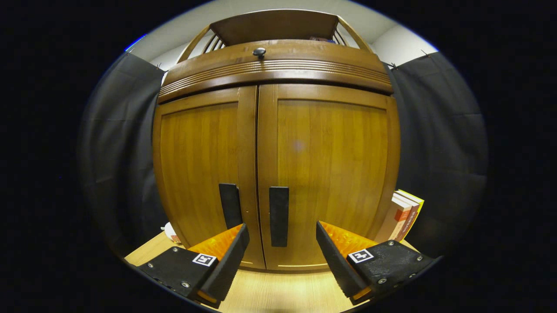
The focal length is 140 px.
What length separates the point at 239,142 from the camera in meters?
0.240

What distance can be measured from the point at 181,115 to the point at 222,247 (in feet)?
0.965

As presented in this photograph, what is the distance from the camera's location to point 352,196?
0.781 feet

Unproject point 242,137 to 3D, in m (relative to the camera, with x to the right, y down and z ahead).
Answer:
(-0.066, -0.046, 0.238)

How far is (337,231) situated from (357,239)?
0.027 metres

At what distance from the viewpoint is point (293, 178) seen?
0.791 feet

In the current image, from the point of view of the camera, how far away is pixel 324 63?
0.204m

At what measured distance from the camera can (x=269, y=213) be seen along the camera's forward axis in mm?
241

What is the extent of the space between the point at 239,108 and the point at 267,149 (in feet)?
0.327

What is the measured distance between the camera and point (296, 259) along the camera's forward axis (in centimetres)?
27.9

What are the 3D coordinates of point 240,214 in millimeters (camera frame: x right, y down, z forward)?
(-72, 115, 234)

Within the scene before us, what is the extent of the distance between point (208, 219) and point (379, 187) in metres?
0.390

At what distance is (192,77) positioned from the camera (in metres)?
0.220

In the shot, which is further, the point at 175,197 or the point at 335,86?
the point at 175,197

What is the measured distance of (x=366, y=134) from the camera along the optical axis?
0.218 meters

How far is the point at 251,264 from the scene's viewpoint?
306mm

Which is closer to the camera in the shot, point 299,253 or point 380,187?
point 380,187

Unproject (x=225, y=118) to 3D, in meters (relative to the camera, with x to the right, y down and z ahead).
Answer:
(-0.100, -0.086, 0.234)

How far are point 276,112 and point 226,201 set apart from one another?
0.651 ft

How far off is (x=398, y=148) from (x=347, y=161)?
0.132 m
